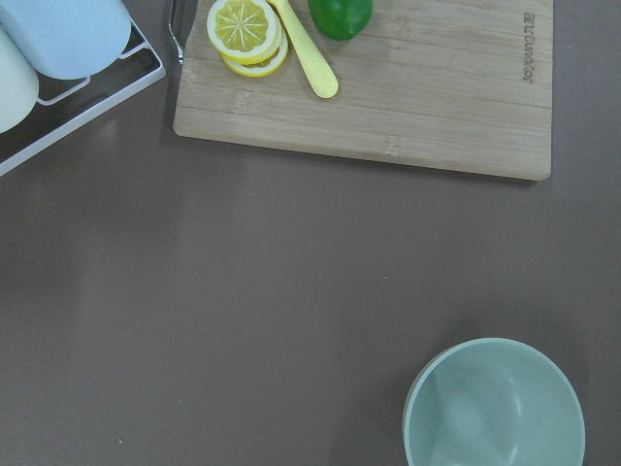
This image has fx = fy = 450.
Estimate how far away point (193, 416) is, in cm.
35.8
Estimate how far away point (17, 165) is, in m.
0.372
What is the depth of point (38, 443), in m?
0.345
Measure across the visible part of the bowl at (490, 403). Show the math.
Physical size ≈ 12.9 cm
Edge pixels: (406, 401), (578, 401)
Size in pixels = 578 - 406 = 172 px
